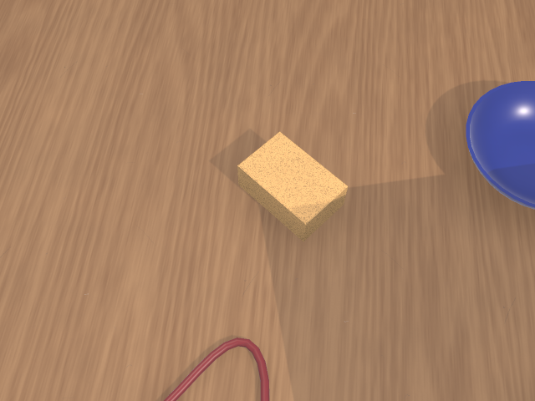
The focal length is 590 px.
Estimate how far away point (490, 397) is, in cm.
40.3
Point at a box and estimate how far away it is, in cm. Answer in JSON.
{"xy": [292, 185], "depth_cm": 45.0}
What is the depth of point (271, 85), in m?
0.539
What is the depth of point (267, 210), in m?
0.472
